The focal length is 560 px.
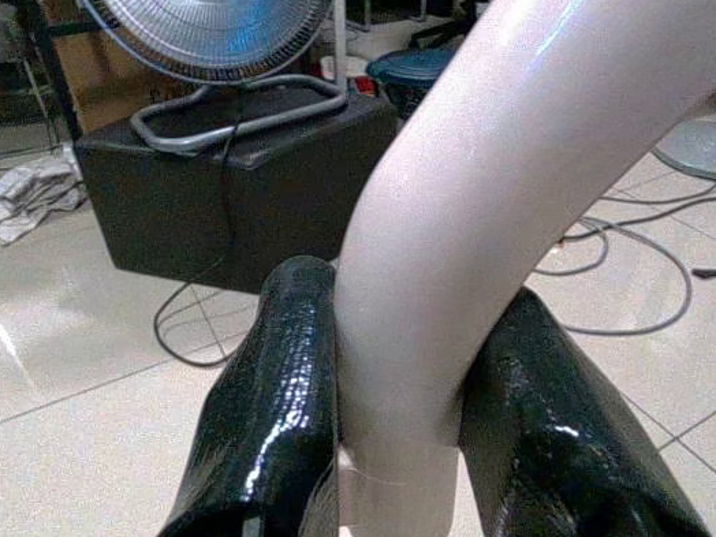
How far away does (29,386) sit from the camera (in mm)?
876

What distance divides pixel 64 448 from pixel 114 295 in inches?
12.38

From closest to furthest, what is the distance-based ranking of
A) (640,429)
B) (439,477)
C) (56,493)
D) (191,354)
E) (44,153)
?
(640,429) → (439,477) → (56,493) → (191,354) → (44,153)

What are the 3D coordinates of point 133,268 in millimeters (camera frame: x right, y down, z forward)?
(-441, -2, 1076)

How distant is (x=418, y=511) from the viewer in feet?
0.307

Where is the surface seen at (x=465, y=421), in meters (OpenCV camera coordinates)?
(0.015, 0.021, 0.080)

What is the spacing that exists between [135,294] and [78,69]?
503mm

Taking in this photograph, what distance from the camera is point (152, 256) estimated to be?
1.039m

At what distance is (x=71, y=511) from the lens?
0.724 m

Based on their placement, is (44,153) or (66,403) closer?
(66,403)

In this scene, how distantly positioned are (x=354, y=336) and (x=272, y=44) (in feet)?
2.971

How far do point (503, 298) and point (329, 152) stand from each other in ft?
3.053

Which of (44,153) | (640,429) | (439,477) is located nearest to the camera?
(640,429)

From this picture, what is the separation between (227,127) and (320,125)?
0.161m

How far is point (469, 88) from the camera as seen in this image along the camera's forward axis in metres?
0.059

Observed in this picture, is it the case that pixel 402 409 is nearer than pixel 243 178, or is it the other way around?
pixel 402 409

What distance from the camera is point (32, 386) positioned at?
34.50 inches

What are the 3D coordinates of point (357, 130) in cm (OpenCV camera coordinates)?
(-0.1, -25.3, 99.5)

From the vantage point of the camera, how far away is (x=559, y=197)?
0.199 feet

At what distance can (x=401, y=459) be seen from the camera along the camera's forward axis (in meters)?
0.083

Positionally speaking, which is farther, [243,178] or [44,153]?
[44,153]

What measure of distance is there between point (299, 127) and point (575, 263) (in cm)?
59.2

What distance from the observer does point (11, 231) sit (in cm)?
118.1
